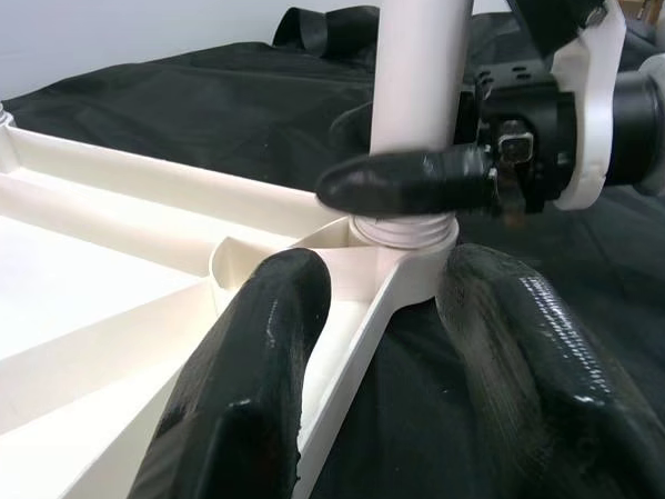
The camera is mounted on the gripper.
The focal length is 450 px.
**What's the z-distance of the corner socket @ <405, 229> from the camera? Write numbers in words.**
eight inches

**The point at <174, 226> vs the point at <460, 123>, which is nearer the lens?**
the point at <460, 123>

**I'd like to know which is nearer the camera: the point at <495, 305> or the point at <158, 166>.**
the point at <495, 305>

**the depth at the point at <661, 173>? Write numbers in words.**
seven inches

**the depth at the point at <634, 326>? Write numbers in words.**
nine inches

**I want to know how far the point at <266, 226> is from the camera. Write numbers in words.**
ten inches

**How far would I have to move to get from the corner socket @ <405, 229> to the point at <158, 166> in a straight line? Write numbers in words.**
six inches

